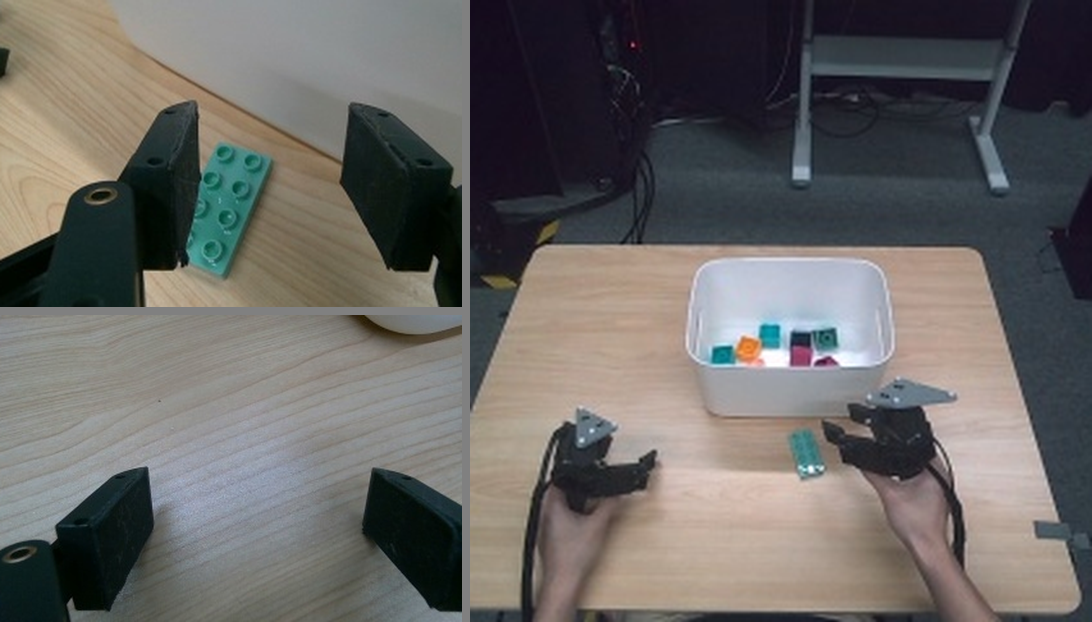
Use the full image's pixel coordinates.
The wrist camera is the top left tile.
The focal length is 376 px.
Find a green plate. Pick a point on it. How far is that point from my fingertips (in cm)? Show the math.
Where the fingertips would meet: at (271, 142), depth ≈ 11.2 cm
Green plate: at (228, 206), depth ≈ 18.4 cm
Ahead = object depth − fingertip depth = 18.4 − 11.2 = 7.2 cm
Right of the fingertips ≈ -1.6 cm
Down from the fingertips ≈ 3.5 cm
Straight-line distance = √(ahead² + right² + down²) = √(7.2² + (-1.6)² + 3.5²) = 8.2 cm
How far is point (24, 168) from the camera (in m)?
0.227
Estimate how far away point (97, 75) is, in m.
0.266
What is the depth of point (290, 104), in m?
0.180
